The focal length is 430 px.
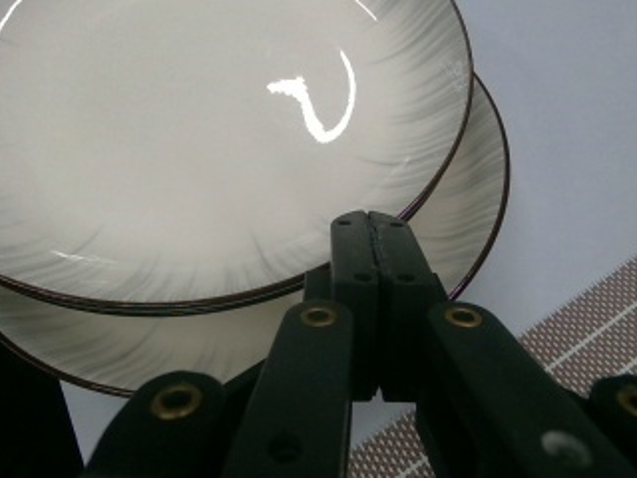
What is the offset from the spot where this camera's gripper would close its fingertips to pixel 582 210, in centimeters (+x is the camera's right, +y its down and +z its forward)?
(9.1, -1.8, 5.3)

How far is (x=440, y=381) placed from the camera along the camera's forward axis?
6.5cm

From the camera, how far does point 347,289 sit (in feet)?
0.261

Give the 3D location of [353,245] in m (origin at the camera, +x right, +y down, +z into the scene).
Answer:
(0.008, 0.001, 0.095)

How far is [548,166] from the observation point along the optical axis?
0.581 ft

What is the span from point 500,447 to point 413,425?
8.5cm

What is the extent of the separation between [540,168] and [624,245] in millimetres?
43

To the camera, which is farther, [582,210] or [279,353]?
[582,210]

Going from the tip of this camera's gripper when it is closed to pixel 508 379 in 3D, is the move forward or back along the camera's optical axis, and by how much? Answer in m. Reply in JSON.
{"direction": "back", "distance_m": 0.057}

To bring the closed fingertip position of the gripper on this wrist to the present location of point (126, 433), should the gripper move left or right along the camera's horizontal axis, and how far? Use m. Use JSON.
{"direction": "left", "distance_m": 0.035}

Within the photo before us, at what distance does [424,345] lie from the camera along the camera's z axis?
7.1 centimetres

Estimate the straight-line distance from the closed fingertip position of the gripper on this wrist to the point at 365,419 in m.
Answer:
0.048

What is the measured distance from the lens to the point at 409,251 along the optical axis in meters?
0.089

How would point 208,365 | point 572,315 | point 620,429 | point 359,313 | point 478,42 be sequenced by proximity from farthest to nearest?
point 478,42
point 572,315
point 208,365
point 359,313
point 620,429

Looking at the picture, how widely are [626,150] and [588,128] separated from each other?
0.059ft

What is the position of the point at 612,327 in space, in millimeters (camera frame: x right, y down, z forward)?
(97, 29, 139)

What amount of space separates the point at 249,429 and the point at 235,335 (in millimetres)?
80

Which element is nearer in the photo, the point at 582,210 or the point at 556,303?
the point at 556,303

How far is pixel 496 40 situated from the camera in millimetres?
224

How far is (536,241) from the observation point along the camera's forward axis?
0.158 meters

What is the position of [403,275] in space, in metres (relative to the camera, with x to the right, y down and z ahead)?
(0.016, 0.007, 0.080)

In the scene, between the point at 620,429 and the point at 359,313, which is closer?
the point at 620,429

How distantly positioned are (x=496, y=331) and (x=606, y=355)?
96 mm

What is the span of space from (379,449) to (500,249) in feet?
0.268

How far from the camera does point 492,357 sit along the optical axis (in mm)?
60

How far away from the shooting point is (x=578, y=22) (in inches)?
9.14

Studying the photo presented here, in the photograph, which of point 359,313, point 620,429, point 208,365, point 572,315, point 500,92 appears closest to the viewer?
point 620,429
